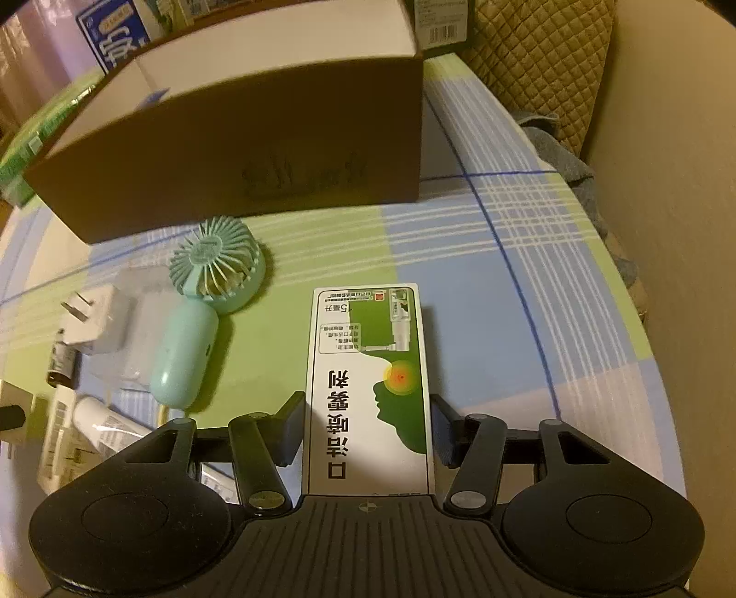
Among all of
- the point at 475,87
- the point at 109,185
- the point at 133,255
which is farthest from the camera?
the point at 475,87

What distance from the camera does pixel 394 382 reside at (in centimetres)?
13.5

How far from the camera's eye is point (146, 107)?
14.8 centimetres

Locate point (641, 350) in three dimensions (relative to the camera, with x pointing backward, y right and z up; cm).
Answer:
(-17.7, 18.4, -2.2)

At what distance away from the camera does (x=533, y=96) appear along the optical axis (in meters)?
0.532

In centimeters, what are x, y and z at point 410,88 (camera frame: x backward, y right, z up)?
(-15.5, 2.3, 12.4)

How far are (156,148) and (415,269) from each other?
0.644 feet

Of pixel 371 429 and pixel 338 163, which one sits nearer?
pixel 371 429

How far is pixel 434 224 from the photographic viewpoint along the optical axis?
235 millimetres

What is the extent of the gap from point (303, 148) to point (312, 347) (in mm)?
130

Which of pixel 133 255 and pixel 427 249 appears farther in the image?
pixel 133 255

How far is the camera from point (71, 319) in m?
0.201

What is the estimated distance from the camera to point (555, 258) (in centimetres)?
21.4

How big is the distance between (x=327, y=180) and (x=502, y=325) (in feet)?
0.493

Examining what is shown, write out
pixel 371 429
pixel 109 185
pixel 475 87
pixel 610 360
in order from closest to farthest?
pixel 371 429
pixel 610 360
pixel 109 185
pixel 475 87

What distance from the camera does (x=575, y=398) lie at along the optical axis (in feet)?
0.565

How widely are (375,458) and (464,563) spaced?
3.19 inches

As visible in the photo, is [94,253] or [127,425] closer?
[127,425]

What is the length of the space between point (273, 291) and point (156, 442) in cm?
16.0

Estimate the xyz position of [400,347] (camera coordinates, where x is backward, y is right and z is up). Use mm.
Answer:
(-143, 14, -12)

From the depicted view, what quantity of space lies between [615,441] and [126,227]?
0.415 metres

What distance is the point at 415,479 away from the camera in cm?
11.6

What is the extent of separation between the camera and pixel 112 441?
16.2cm
